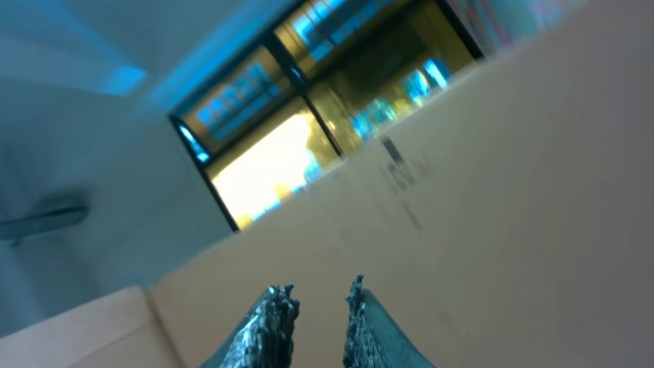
distance from camera to the surface at 336,192? Report lengths in m.
Answer: 0.85 meters
What's the z-distance of the surface at 25,144 from the camera? Report lengths in m.
Answer: 3.32 meters
Camera-to-surface at 387,32 range? Report lengths in m.
Answer: 2.51 meters
Estimate the distance from the camera to the surface at 264,75. Report lengths in m.
Answer: 2.90 meters
How far does the camera sit from the surface at 106,321? Report lengths in m.
Answer: 0.98 meters
Guess how far the surface at 291,146 is from the lens. Report lengths in m.
Answer: 2.87 meters
how far the surface at 291,146 from the surface at 106,321
Report lengths in m.
Answer: 2.06 meters
